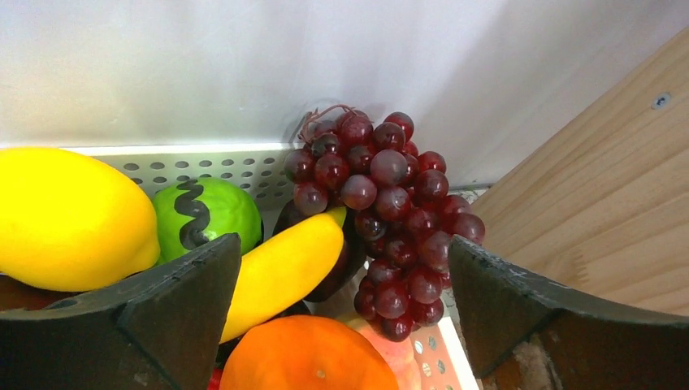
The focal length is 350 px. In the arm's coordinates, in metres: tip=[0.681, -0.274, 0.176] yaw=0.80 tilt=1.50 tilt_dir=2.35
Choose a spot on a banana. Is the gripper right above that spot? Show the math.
Banana: pixel (288, 264)
Going straight down, the gripper lands at: (316, 278)
Error right in the picture ≈ -0.016 m
Error up in the picture ≈ 0.004 m
Picture right, in the arm's axes = (cos(yaw), sin(yaw)) = (cos(0.80), sin(0.80)) = (0.697, 0.717)
Picture up, in the arm's axes = (-sin(yaw), cos(yaw)) = (-0.717, 0.697)
Move = error right × picture right + error up × picture up = -0.016 × (0.697, 0.717) + 0.004 × (-0.717, 0.697) = (-0.014, -0.009) m
Goal = tip + move = (0.681, -0.274) + (-0.014, -0.009) = (0.667, -0.283) m
Distance to move = √((-0.014)² + (-0.009)²) = 0.017 m
Lined up (within 0.02 m)? 0.017 < 0.02, so yes
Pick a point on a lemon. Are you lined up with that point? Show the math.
Lemon: pixel (77, 215)
Going straight down, the gripper lands at: (316, 278)
Error right in the picture ≈ -0.113 m
Error up in the picture ≈ 0.012 m
Picture right, in the arm's axes = (cos(yaw), sin(yaw)) = (cos(0.80), sin(0.80)) = (0.697, 0.717)
Picture up, in the arm's axes = (-sin(yaw), cos(yaw)) = (-0.717, 0.697)
Move = error right × picture right + error up × picture up = -0.113 × (0.697, 0.717) + 0.012 × (-0.717, 0.697) = (-0.087, -0.073) m
Goal = tip + move = (0.681, -0.274) + (-0.087, -0.073) = (0.594, -0.347) m
Distance to move = √((-0.087)² + (-0.073)²) = 0.114 m
Lined up (within 0.02 m)? 0.114 ≥ 0.02, so no
